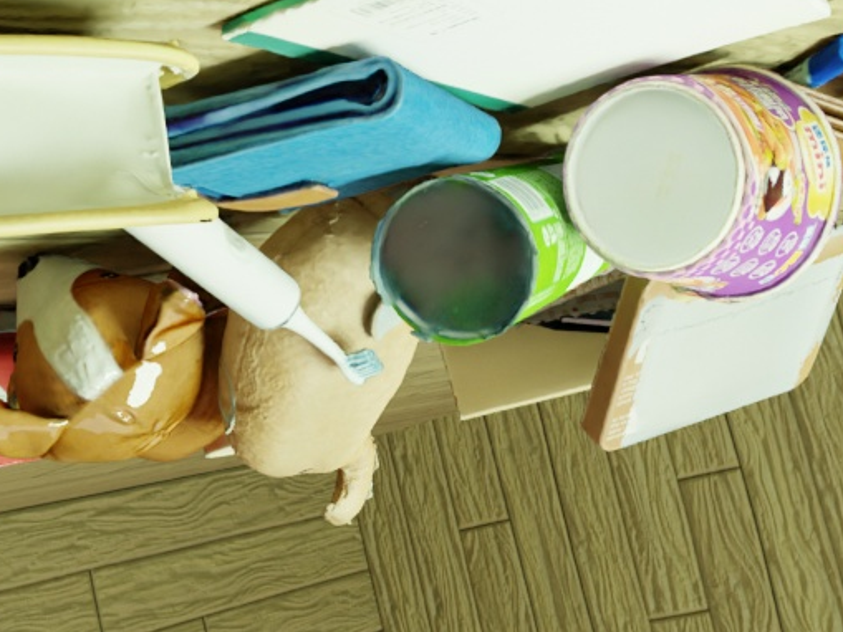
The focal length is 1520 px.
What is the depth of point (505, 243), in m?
0.67
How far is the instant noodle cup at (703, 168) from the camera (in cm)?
66.8
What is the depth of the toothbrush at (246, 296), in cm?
62.6
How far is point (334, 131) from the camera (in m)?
0.57
